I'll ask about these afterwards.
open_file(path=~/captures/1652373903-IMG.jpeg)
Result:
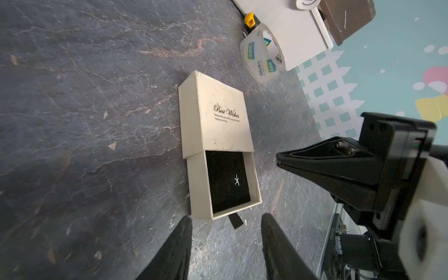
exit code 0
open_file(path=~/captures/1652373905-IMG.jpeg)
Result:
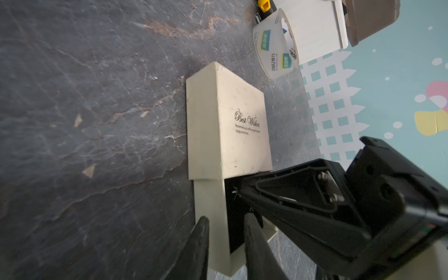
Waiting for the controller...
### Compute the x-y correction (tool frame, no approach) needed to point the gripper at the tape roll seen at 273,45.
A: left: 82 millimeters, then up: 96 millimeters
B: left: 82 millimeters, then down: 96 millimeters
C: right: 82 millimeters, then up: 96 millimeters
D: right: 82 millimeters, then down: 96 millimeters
C: right: 82 millimeters, then up: 96 millimeters

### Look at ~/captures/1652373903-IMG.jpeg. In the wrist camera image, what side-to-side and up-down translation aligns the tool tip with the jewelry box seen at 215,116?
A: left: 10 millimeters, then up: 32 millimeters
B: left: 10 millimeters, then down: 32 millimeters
A: left: 10 millimeters, then up: 32 millimeters

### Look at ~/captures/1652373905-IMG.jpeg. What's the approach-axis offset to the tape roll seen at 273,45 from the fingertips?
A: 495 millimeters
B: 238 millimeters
B: 238 millimeters

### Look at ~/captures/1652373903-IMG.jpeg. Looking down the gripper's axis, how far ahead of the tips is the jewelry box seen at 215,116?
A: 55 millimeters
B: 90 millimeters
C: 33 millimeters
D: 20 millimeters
B: 90 millimeters

